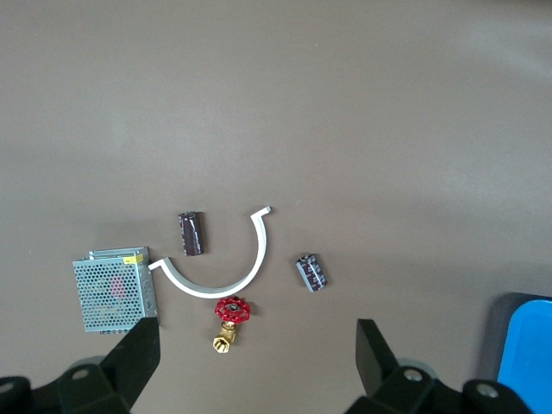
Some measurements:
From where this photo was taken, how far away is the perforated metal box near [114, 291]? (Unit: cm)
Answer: 48 centimeters, roughly.
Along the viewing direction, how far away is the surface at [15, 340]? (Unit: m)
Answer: 0.55 meters or so.
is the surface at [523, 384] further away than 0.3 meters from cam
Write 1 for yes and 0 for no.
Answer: 1
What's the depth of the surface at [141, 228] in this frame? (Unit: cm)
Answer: The depth is 51 centimeters.
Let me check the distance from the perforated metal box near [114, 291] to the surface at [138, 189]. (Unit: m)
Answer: The distance is about 0.15 meters.
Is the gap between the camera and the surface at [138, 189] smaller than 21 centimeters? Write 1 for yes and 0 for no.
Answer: 0
